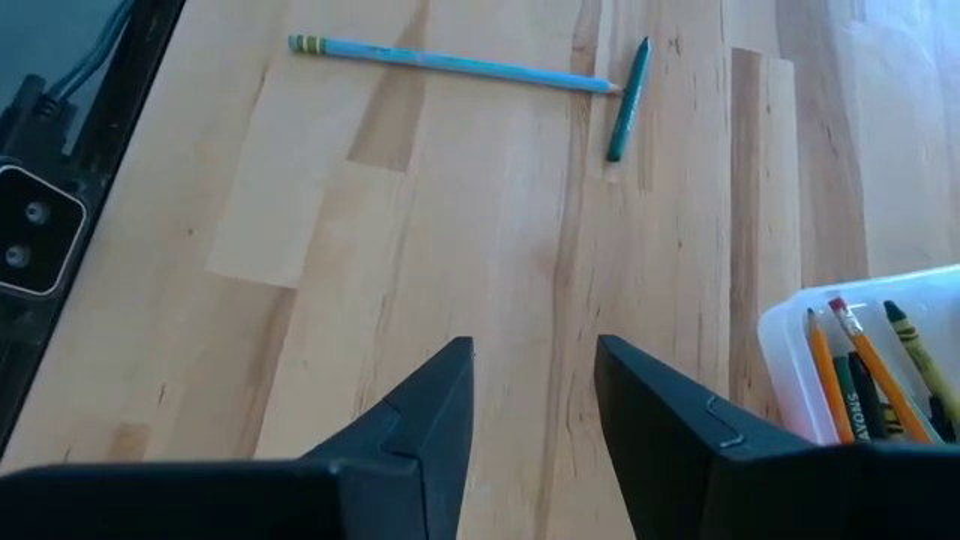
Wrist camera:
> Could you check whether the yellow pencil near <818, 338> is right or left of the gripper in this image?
right
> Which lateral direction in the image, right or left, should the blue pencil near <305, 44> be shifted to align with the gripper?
right
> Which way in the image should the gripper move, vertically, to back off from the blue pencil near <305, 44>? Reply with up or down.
down
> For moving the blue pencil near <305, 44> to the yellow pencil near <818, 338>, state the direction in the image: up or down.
down
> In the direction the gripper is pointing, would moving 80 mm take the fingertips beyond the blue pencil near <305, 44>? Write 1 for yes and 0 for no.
0
